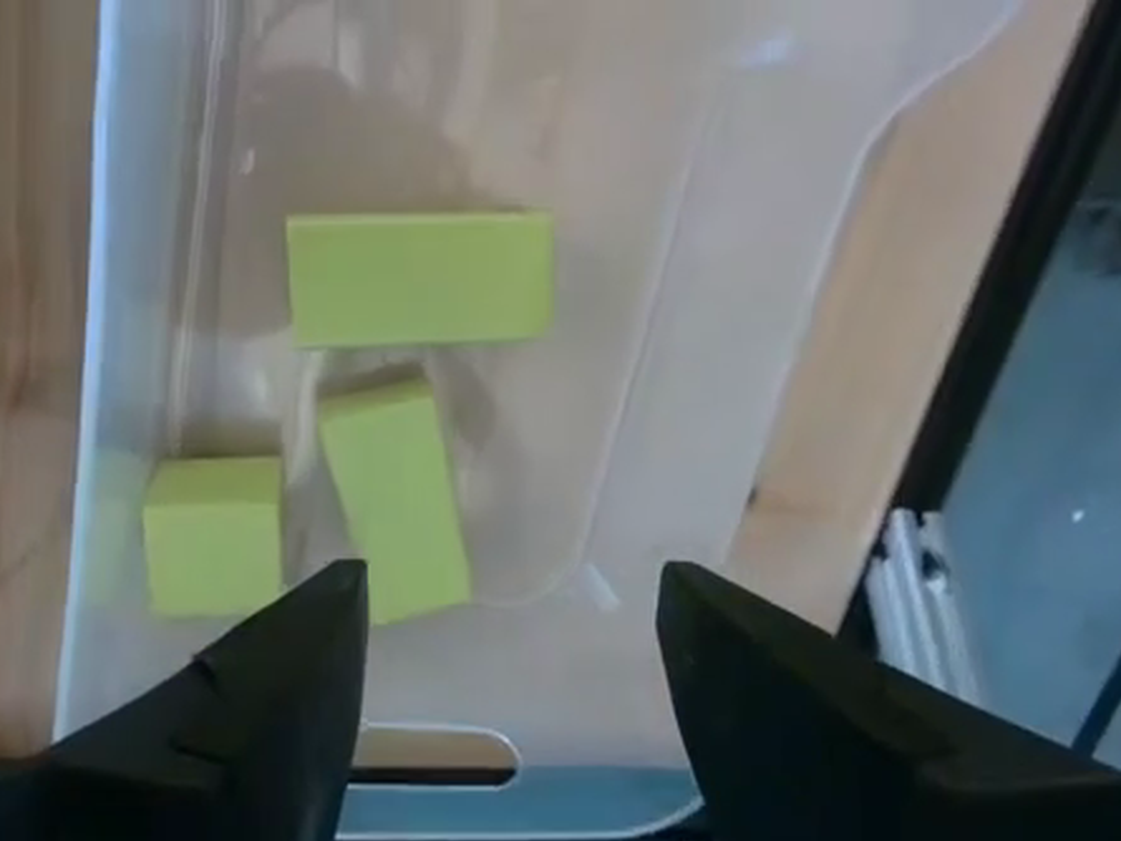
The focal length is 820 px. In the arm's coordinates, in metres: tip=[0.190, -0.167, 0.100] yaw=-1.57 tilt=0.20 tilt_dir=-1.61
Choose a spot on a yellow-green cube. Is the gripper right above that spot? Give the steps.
Yellow-green cube: at (379, 424)
Going straight down, the gripper lands at: (415, 402)
Offset right in the image ≈ -0.009 m
Offset up in the image ≈ -0.005 m
Image right, in the arm's axes = (cos(yaw), sin(yaw)) = (cos(-1.57), sin(-1.57)) = (0.001, -1.000)
Image up, in the arm's axes = (-sin(yaw), cos(yaw)) = (1.000, 0.001)
Move = offset right × image right + offset up × image up = -0.009 × (0.001, -1.000) + (-0.005) × (1.000, 0.001) = (-0.005, 0.009) m
New position = tip + move = (0.190, -0.167) + (-0.005, 0.009) = (0.185, -0.158) m
Length of the move = √((-0.005)² + 0.009²) = 0.010 m
Lined up (within 0.02 m)? 0.010 < 0.02, so yes
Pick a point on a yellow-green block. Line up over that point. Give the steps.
Yellow-green block: at (406, 278)
Going straight down, the gripper lands at: (415, 402)
Offset right in the image ≈ -0.002 m
Offset up in the image ≈ 0.031 m
Image right, in the arm's axes = (cos(yaw), sin(yaw)) = (cos(-1.57), sin(-1.57)) = (0.001, -1.000)
Image up, in the arm's axes = (-sin(yaw), cos(yaw)) = (1.000, 0.001)
Move = offset right × image right + offset up × image up = -0.002 × (0.001, -1.000) + 0.031 × (1.000, 0.001) = (0.031, 0.002) m
New position = tip + move = (0.190, -0.167) + (0.031, 0.002) = (0.221, -0.165) m
Length of the move = √(0.031² + 0.002²) = 0.031 m
Lined up before moving (within 0.02 m)? 0.031 ≥ 0.02, so no
